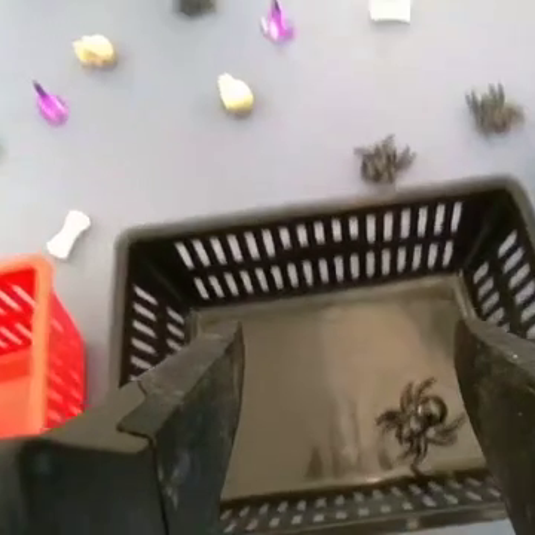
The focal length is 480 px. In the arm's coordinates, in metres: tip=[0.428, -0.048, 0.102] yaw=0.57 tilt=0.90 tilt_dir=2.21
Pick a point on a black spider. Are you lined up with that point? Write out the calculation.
Black spider: pixel (419, 419)
Where the gripper would land if it went straight down: (351, 439)
Error right in the picture ≈ 0.027 m
Error up in the picture ≈ 0.007 m
Picture right, in the arm's axes = (cos(yaw), sin(yaw)) = (cos(0.57), sin(0.57)) = (0.842, 0.540)
Picture up, in the arm's axes = (-sin(yaw), cos(yaw)) = (-0.540, 0.842)
Move = error right × picture right + error up × picture up = 0.027 × (0.842, 0.540) + 0.007 × (-0.540, 0.842) = (0.019, 0.020) m
Goal = tip + move = (0.428, -0.048) + (0.019, 0.020) = (0.447, -0.028) m
Distance to move = √(0.019² + 0.020²) = 0.028 m
Lined up (within 0.02 m)? 0.028 ≥ 0.02, so no
